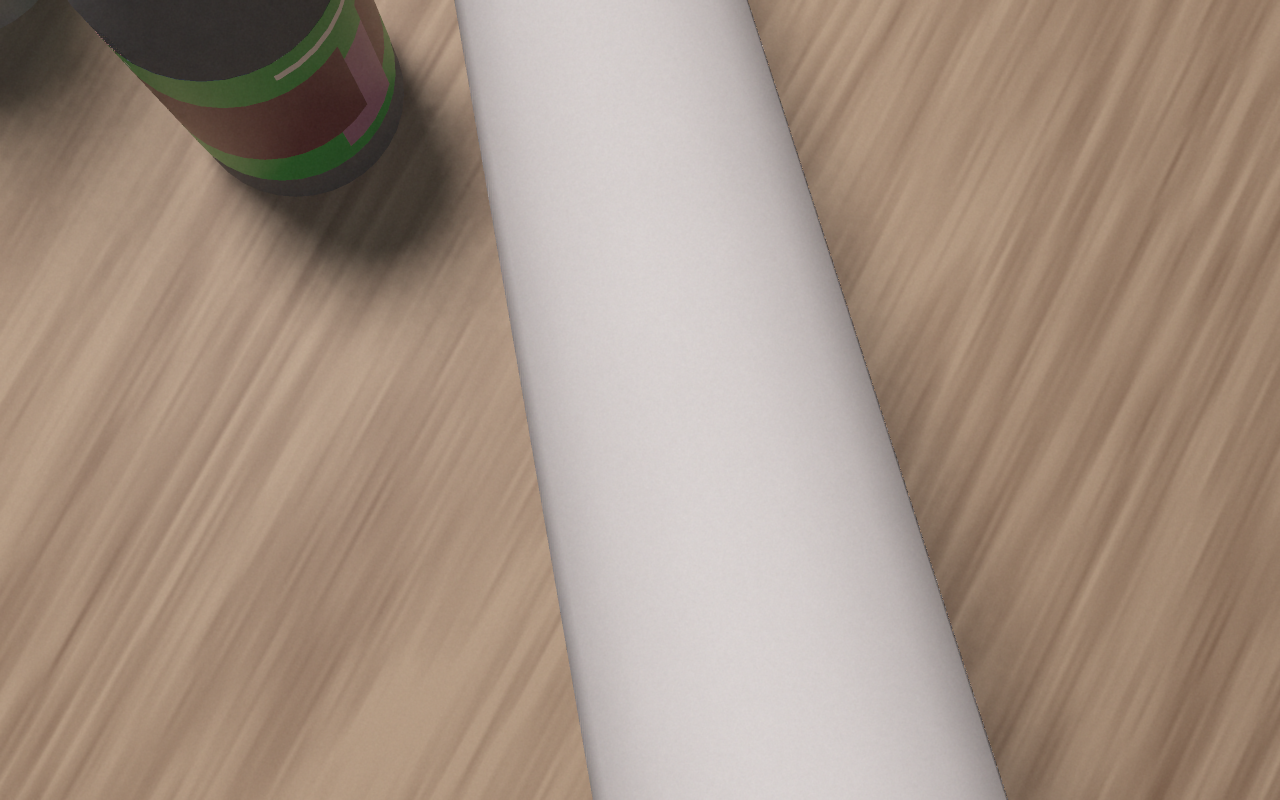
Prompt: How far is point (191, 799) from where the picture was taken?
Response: Approximately 0.348 m.

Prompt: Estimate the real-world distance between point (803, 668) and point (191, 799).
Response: Approximately 0.246 m.

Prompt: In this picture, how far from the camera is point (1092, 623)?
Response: Approximately 0.356 m.

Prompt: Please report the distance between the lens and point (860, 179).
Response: Approximately 0.369 m.

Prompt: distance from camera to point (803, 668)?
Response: Approximately 0.143 m.

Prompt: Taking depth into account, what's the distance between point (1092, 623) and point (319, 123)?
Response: Approximately 0.213 m.

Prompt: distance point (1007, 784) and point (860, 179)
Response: Approximately 0.149 m.

